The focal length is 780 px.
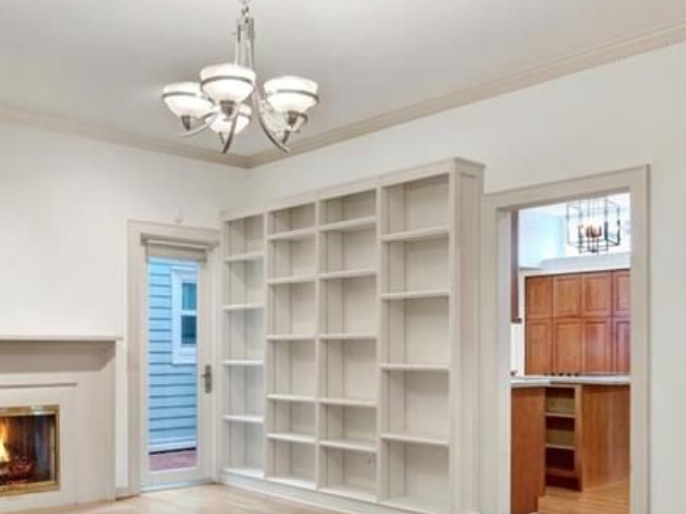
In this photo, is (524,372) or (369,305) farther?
(524,372)

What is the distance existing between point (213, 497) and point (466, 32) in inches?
159

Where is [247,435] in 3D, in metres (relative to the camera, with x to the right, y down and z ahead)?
(-0.90, 1.67, 7.11)

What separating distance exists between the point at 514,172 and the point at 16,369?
388cm

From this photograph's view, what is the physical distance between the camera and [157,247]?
6954mm

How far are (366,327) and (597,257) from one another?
15.2ft

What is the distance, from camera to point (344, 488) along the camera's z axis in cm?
602

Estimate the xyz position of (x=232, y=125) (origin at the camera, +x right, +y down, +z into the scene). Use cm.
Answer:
(-52, -60, 369)

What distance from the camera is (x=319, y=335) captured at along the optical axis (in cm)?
605

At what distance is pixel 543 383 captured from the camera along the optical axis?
627 cm

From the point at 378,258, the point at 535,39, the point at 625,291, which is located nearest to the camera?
the point at 535,39

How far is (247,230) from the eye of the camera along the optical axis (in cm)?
732

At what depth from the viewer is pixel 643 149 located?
15.5 ft

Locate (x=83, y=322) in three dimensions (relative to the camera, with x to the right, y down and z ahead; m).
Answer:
(-2.12, 0.54, 6.21)

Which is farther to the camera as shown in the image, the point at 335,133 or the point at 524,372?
the point at 524,372

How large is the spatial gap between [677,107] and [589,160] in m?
0.57

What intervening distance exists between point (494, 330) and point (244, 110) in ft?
8.28

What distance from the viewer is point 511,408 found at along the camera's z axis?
5610mm

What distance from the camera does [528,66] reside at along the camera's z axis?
5.20 meters

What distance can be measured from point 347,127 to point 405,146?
59 centimetres

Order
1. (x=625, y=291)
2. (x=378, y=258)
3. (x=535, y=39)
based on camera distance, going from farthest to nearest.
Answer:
1. (x=625, y=291)
2. (x=378, y=258)
3. (x=535, y=39)

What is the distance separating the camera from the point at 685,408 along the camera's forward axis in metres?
4.40
